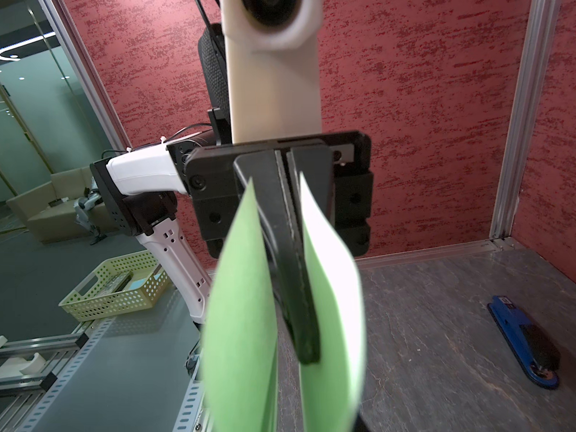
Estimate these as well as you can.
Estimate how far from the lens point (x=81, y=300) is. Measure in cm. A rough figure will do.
About 78cm.

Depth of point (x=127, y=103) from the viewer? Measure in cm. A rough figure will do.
About 62cm.

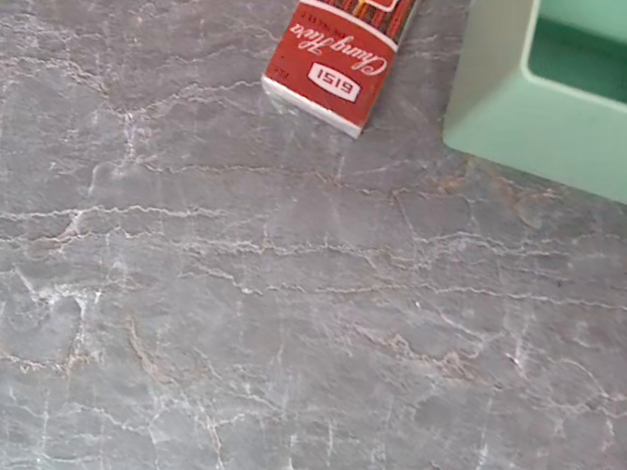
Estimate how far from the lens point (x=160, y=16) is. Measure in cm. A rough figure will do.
About 27cm.

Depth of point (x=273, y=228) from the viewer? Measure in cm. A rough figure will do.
About 27cm.

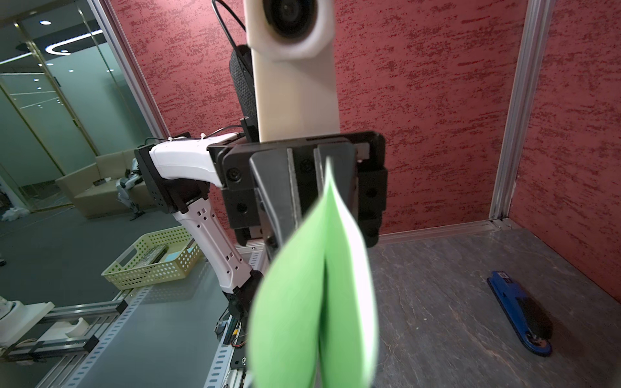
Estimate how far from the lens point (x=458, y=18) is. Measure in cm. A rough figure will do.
About 52cm.

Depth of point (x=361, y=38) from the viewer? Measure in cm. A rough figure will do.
About 55cm.

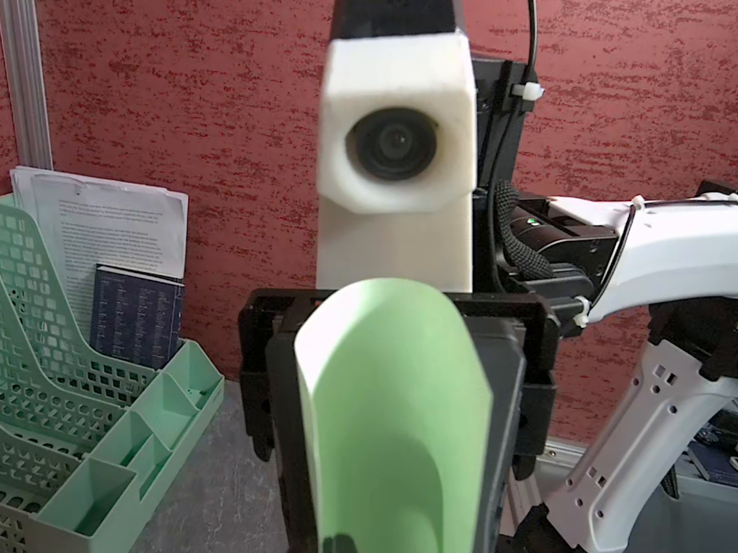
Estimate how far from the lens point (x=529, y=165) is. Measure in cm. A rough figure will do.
About 68cm.

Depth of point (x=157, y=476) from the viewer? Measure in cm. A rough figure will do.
About 57cm.

